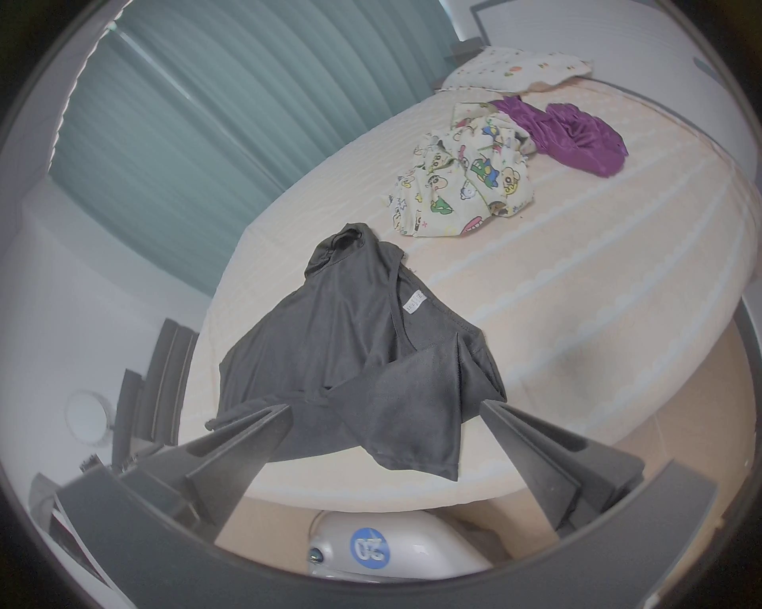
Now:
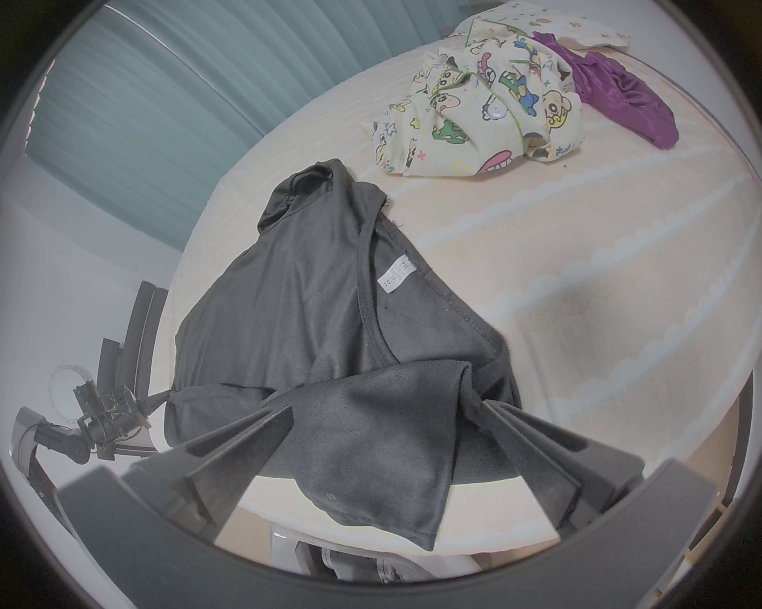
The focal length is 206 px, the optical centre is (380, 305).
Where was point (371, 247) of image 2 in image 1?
[397, 286]
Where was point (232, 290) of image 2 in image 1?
[284, 322]
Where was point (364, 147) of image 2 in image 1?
[382, 212]
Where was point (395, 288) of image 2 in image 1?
[414, 310]
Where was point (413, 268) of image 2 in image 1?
[425, 297]
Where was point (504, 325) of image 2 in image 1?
[482, 325]
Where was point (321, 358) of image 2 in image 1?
[371, 357]
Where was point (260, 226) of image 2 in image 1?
[306, 273]
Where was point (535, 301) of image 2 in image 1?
[500, 308]
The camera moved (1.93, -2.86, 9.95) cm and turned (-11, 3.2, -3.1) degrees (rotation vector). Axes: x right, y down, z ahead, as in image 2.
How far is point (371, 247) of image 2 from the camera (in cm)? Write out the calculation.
Match in image 1: (397, 286)
Lens distortion: small
Corrected for the turn = (397, 286) rotated by (11, -3.2, 3.1) degrees = (388, 246)
Parallax in x = 388 - 371 = 17 px
Pixels from centre = 388 - 380 = 8 px
Depth = (focal length * move right - pixels from centre * move ahead) / parallax = (206 * 1.93 - 8 * 9.95) / 17 = (397.58 - 79.6) / 17 = 317.98 / 17 = 18.7 cm
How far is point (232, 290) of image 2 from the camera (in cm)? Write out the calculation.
Match in image 1: (284, 322)
Lens distortion: too large to triangulate
Estimated depth ≈ 28.9 cm
